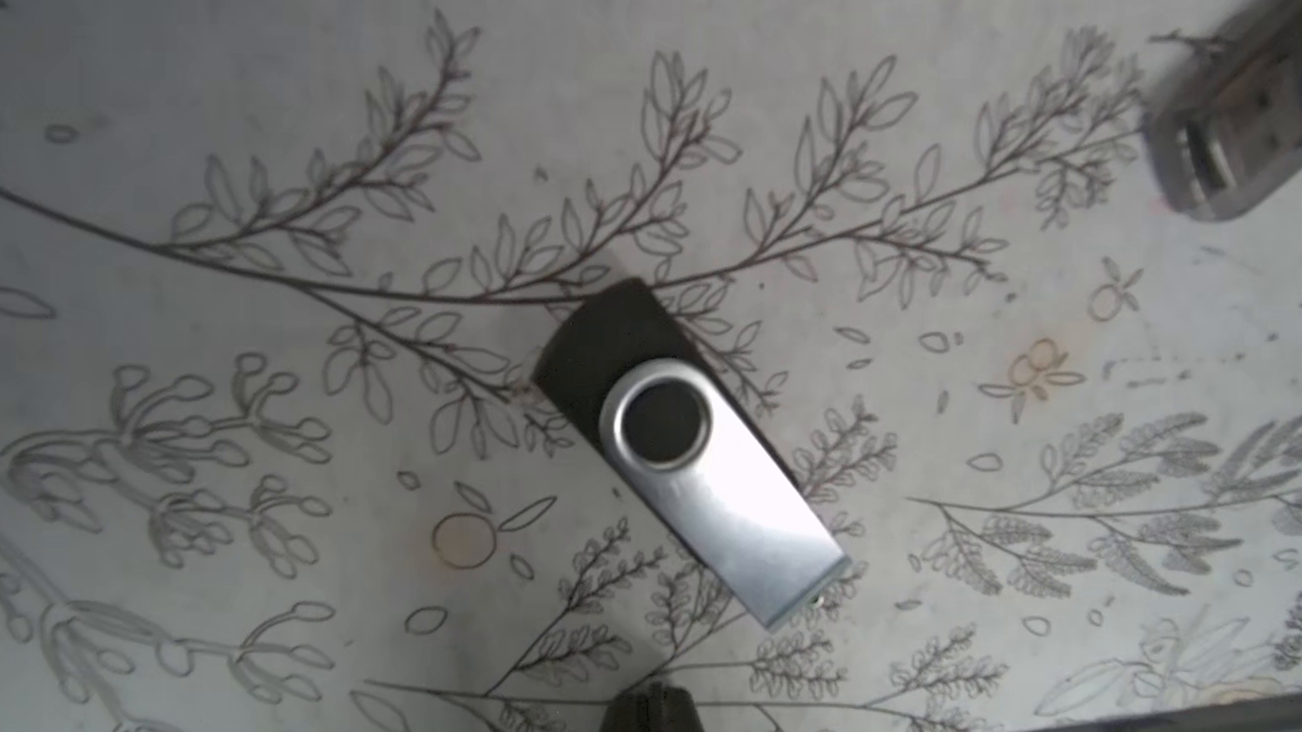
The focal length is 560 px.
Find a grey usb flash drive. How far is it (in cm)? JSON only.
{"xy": [622, 373], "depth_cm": 7.2}
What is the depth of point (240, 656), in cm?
8.2
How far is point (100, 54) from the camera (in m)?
0.062
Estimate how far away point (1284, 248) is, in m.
0.095
